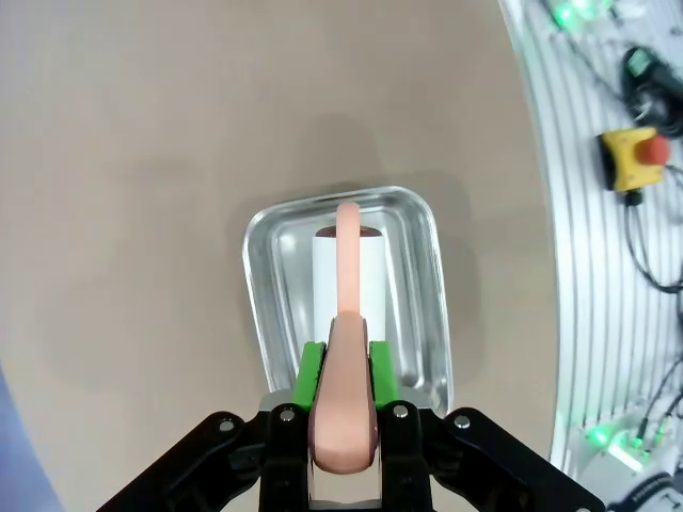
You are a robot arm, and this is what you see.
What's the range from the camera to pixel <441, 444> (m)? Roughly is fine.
0.10

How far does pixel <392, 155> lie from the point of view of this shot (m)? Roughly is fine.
0.30

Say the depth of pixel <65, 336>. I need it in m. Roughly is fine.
0.31

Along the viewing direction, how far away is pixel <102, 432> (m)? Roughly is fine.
0.33

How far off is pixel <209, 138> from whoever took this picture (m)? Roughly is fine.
0.30

